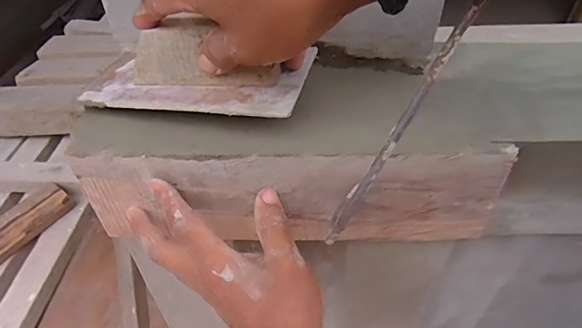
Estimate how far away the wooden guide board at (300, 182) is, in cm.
32.1
